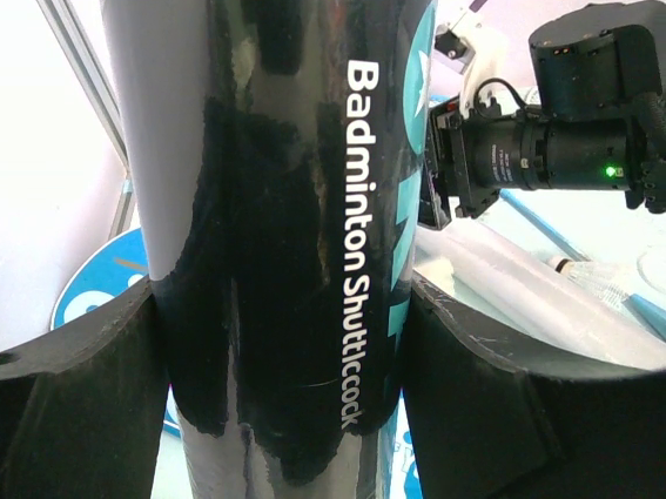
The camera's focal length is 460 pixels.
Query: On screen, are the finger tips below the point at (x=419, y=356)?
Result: no
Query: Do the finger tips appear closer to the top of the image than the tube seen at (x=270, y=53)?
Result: no
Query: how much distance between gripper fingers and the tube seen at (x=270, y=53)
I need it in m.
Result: 0.090 meters
